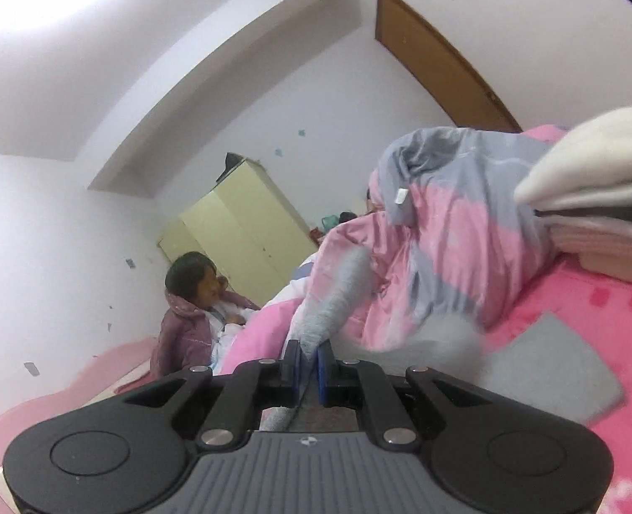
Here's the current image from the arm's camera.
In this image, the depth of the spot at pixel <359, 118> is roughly 2.47 metres.
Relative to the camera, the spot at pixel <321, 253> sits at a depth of 0.72 metres.
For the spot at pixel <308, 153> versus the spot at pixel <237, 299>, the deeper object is the spot at pixel <308, 153>.
